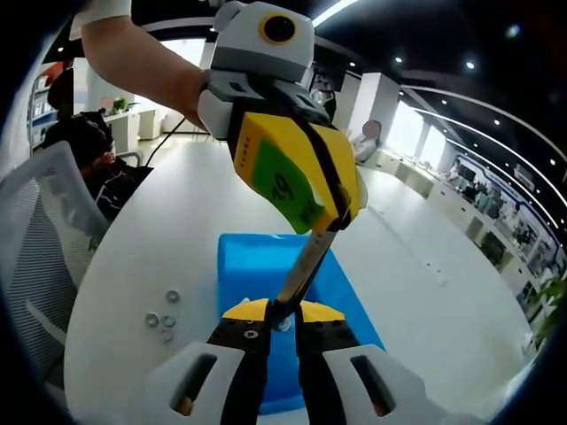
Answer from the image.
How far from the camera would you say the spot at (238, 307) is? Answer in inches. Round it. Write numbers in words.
Four inches.

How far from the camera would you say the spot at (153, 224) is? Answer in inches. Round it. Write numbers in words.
Nine inches.

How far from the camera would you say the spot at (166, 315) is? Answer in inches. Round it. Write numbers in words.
Five inches.

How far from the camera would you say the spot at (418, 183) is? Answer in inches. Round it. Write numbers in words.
Eighty-seven inches.

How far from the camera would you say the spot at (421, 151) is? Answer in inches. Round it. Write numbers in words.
One hundred sixty-one inches.

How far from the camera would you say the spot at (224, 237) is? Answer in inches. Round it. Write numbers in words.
Seven inches.

